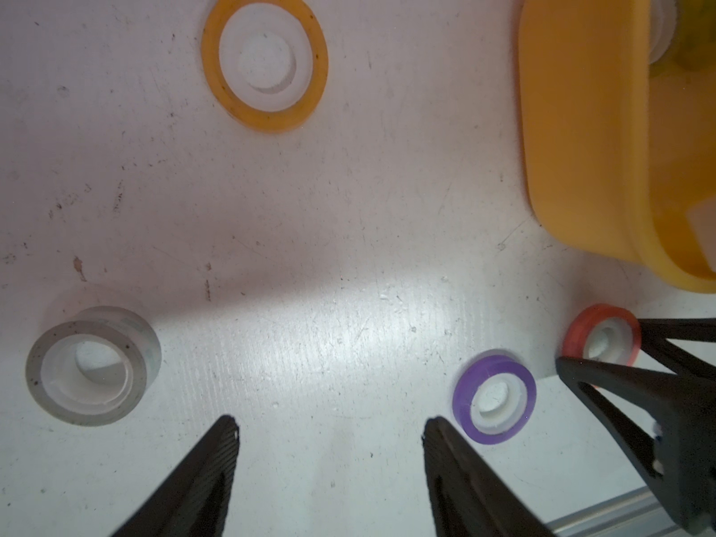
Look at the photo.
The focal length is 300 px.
1. In the frame, are the gripper jaws left or right of the red tape roll seen at (603, 341)?
Options: right | left
left
2. As seen in the frame, should the orange roll seen at (265, 65) be carried up or down to reach the red tape roll seen at (603, 341)?
Options: up | down
down
3. With the orange roll seen at (265, 65) as the goal, is the required motion of the red tape roll seen at (603, 341) to the left or to the right in the image?
Options: left | right
left
